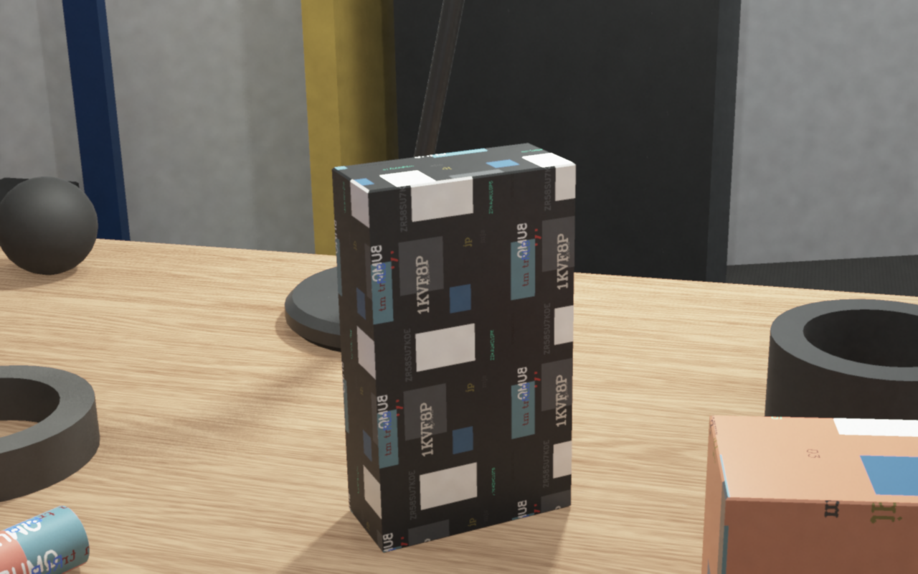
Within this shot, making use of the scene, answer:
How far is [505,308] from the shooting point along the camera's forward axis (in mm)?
535

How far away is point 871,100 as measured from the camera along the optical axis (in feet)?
10.584

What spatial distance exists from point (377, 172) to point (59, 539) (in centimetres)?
19.4

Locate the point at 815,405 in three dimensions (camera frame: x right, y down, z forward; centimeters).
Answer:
(16.6, 5.5, 61.0)

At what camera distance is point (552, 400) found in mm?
559

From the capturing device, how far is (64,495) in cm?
59.9

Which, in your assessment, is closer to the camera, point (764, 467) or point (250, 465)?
point (764, 467)

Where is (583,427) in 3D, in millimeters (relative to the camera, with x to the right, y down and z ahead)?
(62, 70, 657)

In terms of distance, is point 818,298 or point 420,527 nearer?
point 420,527

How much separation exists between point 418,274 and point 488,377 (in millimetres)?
58

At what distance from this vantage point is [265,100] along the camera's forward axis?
3047mm

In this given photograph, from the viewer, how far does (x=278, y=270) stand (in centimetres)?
89.6

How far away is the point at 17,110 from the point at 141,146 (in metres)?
0.285

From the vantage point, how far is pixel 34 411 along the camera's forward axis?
26.44 inches

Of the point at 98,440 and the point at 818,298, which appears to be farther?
the point at 818,298

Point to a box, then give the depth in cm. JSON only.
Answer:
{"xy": [456, 339], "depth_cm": 53.0}

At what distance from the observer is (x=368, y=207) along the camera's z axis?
19.53 inches

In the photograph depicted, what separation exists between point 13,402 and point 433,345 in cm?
26.6
